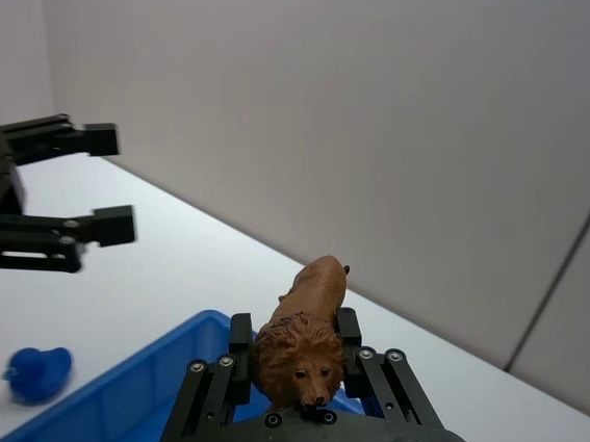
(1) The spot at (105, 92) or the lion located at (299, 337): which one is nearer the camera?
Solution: The closer one is the lion located at (299, 337).
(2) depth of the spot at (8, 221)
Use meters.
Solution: I'd estimate 0.171 m.
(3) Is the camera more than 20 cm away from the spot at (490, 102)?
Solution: yes
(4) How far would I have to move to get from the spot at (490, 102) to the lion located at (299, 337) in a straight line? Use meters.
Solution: That's roughly 0.356 m.
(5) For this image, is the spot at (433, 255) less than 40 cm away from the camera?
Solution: no
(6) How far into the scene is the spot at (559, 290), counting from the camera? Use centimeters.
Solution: Estimated at 41.2 cm.
